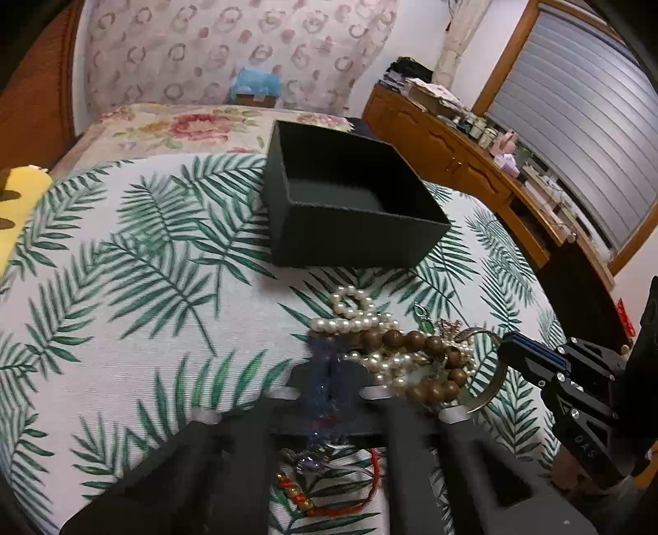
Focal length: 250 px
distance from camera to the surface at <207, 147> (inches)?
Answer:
28.5 in
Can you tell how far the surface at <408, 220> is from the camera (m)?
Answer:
0.159 m
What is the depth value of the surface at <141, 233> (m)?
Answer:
0.150 m
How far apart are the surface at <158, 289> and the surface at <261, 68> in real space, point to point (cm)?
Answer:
202.0 cm
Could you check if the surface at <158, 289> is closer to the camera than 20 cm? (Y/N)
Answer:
Y
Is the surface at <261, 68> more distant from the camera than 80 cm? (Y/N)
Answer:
Y
